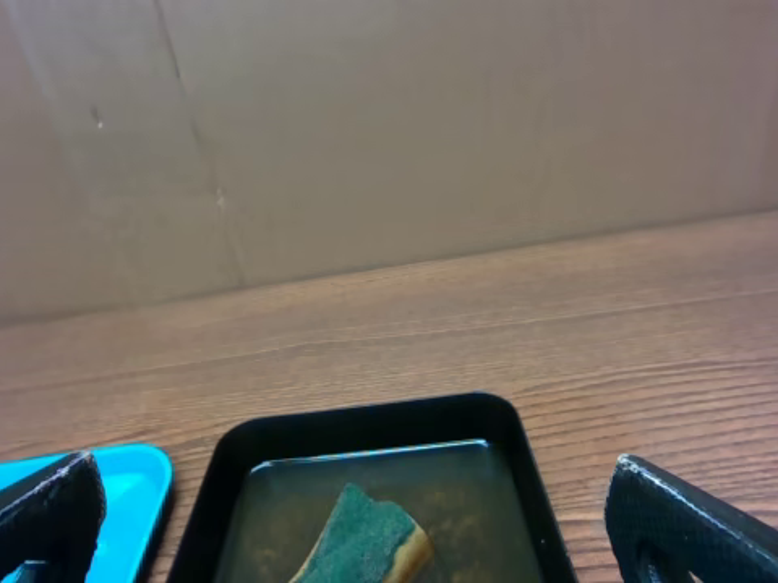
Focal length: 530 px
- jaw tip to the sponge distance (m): 0.194
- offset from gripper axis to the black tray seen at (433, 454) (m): 0.052 right, 0.170 down
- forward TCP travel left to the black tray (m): 0.196
